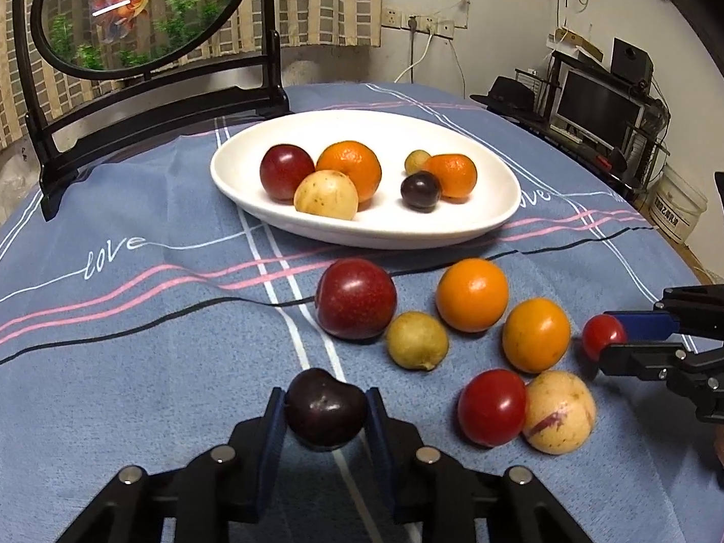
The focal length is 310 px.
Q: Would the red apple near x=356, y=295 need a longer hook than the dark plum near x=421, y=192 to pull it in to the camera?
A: No
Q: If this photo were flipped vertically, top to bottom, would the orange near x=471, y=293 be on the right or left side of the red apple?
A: Right
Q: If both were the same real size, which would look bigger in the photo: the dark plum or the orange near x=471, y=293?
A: The orange
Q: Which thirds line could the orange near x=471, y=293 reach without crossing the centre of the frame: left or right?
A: Right
